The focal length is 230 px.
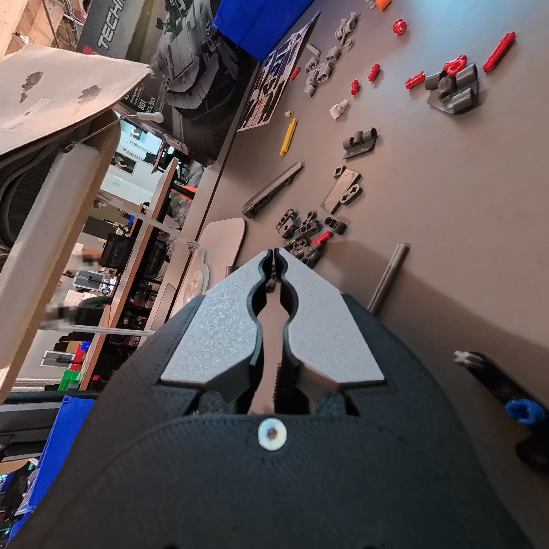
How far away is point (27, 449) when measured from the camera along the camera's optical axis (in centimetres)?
53.5

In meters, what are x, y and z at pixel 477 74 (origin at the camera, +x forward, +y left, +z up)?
(0.118, -0.104, 0.103)

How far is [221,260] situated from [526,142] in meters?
0.274

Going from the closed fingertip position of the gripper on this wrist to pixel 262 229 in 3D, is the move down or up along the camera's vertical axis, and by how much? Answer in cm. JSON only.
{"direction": "up", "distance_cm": 3.4}

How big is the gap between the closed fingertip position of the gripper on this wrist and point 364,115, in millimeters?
129

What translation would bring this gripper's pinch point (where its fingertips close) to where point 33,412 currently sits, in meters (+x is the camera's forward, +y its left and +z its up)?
(0.367, 0.543, -0.327)

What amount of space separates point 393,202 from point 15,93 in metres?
0.405

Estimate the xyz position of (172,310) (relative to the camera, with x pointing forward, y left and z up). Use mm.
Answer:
(426, 189, -66)

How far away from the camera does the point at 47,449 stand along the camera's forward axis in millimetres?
332

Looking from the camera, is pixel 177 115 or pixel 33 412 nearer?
pixel 177 115

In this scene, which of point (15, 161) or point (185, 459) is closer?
point (185, 459)

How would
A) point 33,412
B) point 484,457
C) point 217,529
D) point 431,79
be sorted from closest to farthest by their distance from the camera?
point 217,529 → point 484,457 → point 431,79 → point 33,412

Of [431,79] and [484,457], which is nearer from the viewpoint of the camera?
[484,457]

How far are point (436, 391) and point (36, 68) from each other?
46.3 centimetres

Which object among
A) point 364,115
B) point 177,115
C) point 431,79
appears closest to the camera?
point 431,79

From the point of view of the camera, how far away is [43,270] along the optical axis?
207 mm

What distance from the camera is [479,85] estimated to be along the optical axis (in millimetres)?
116

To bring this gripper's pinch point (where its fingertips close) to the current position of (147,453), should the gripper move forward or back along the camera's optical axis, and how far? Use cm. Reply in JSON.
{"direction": "back", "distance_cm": 10.5}

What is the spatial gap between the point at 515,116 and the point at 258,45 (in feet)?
1.676

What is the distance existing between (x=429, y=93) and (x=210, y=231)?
31.5 cm

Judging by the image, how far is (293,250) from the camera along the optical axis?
0.186 metres

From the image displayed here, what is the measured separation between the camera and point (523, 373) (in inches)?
3.00

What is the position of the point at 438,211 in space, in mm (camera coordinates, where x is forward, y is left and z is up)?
(113, -81, 31)

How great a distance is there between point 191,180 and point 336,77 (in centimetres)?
476.2

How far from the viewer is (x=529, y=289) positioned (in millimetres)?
81

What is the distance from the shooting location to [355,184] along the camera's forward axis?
0.156m

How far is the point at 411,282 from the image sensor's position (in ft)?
0.370
